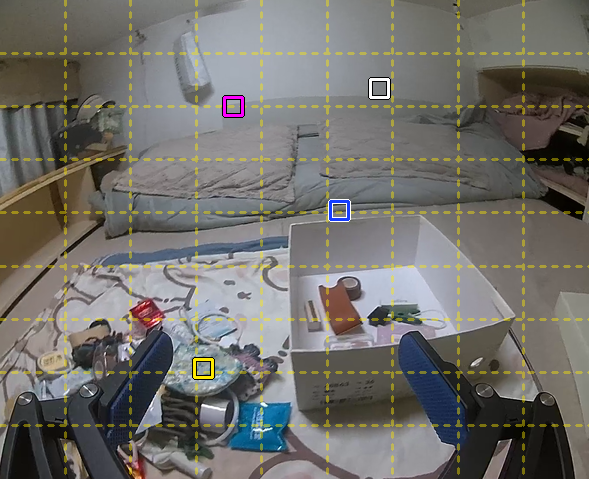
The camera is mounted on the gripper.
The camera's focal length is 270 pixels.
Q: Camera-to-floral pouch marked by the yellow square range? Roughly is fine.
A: 28 centimetres
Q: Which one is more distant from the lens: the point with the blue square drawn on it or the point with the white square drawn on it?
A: The point with the white square drawn on it
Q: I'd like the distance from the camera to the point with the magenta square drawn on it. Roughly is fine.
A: 116 centimetres
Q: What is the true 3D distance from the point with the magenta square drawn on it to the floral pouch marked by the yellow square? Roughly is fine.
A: 120 centimetres
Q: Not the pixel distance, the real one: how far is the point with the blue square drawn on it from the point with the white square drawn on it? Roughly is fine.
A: 69 centimetres
